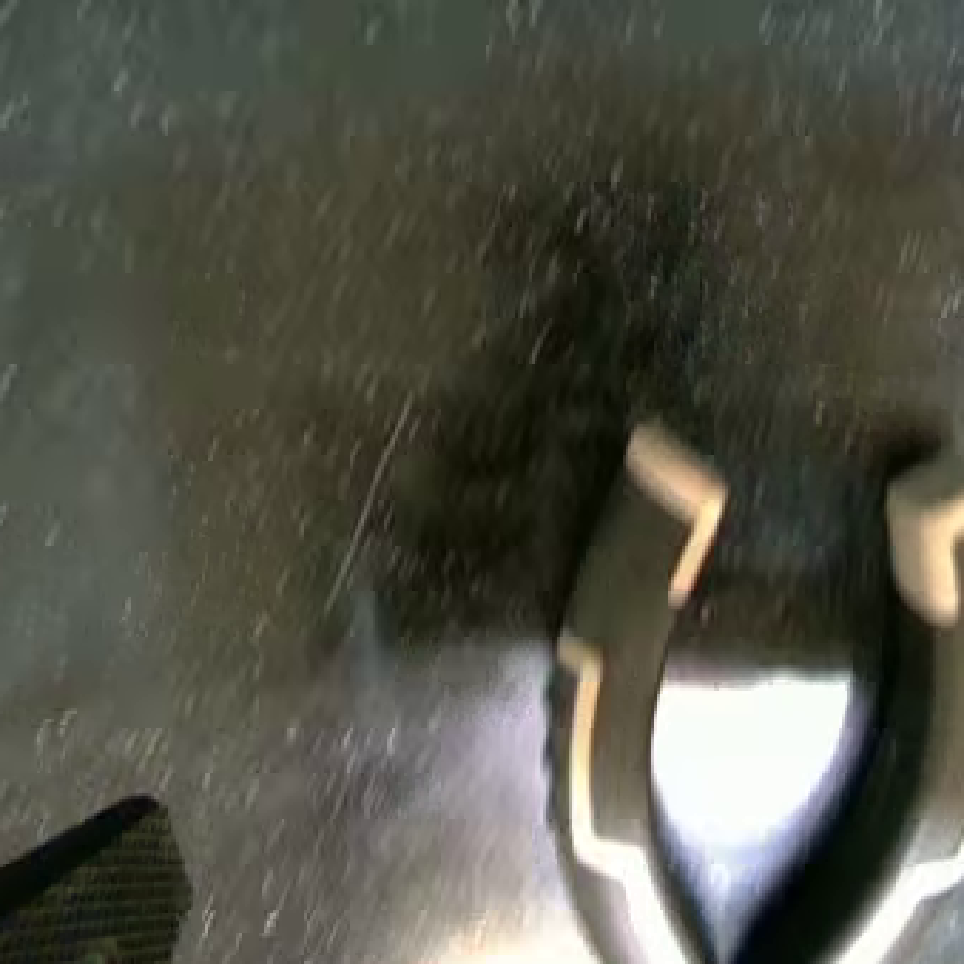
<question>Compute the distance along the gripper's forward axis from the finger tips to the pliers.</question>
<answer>1.7 centimeters</answer>
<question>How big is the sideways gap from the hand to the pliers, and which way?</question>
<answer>Right 3.5 centimeters</answer>
